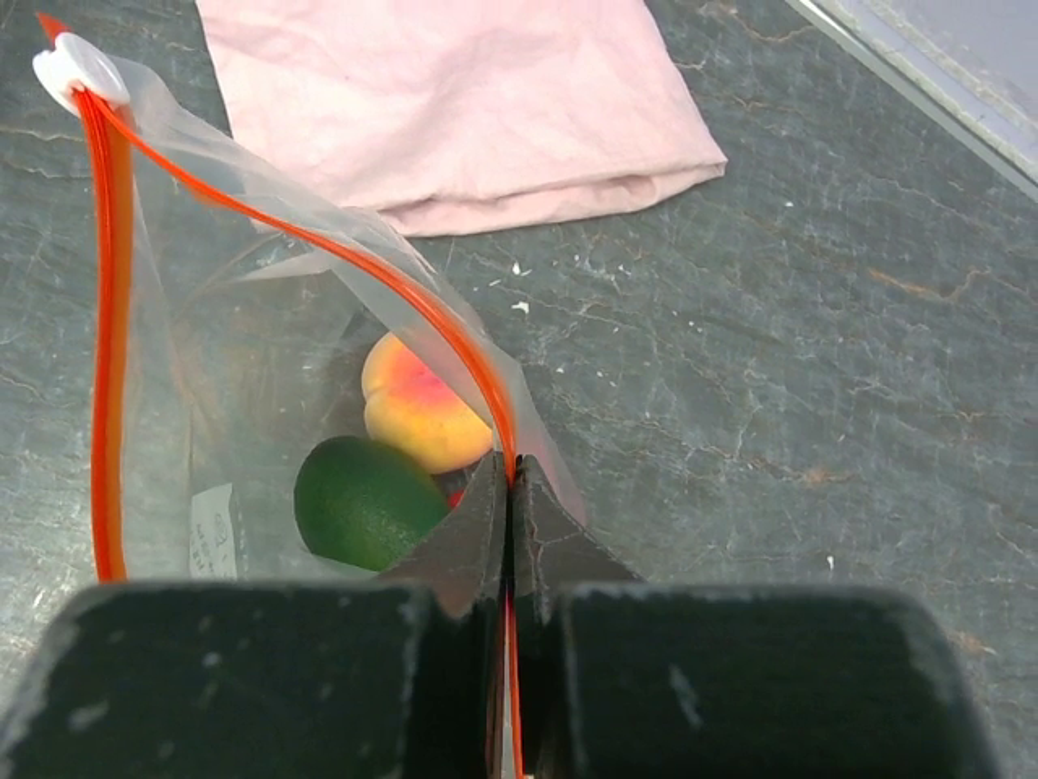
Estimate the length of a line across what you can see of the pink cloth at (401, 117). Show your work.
Physical size ~ 30.0 cm
Edge pixels: (229, 117), (699, 117)
Apparent size = 699 - 229 = 470 px
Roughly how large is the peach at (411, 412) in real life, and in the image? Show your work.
Physical size ~ 7.1 cm
Edge pixels: (363, 366), (464, 464)
Apparent size = sqrt((464 - 363)**2 + (464 - 366)**2) = 141 px
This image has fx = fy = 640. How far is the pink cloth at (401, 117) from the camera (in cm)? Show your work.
Distance = focal length * physical size / apparent size = 640 * 30.0 / 470 = 40.9 cm
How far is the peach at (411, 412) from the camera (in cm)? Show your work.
Distance = focal length * physical size / apparent size = 640 * 7.1 / 141 = 32.2 cm
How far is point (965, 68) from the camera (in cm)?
52.3
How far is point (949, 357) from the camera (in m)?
0.481
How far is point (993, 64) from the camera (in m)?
0.516
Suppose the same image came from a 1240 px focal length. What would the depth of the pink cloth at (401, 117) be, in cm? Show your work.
Distance = focal length * physical size / apparent size = 1240 * 30.0 / 470 = 79.1 cm
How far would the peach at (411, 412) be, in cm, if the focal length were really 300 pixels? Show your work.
Distance = focal length * physical size / apparent size = 300 * 7.1 / 141 = 15.1 cm
